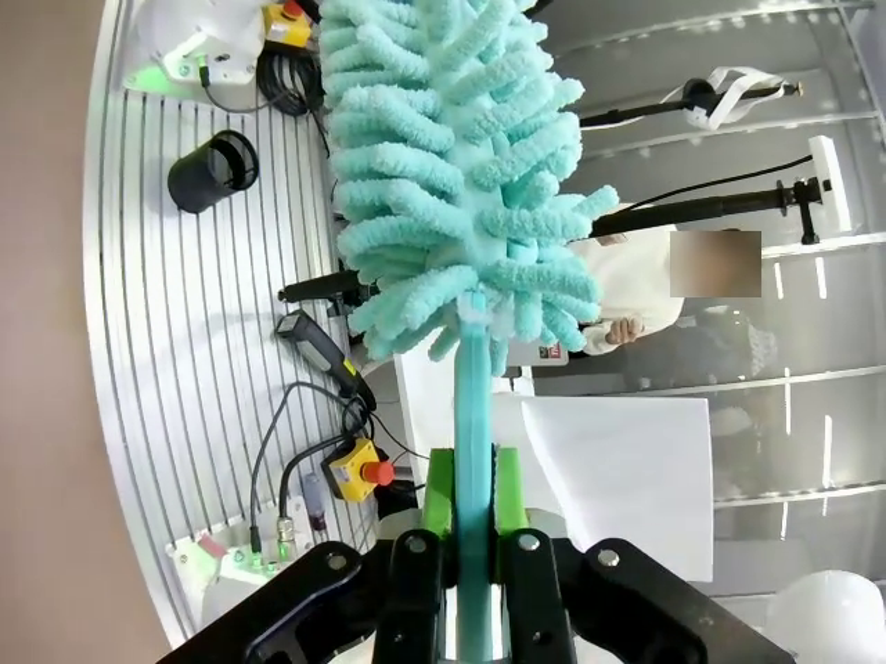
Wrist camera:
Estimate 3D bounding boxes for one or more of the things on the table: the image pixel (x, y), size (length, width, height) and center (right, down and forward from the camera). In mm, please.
black cylindrical cup: [226, 165]; [79, 78, 95]; [-304, -205, 581] mm

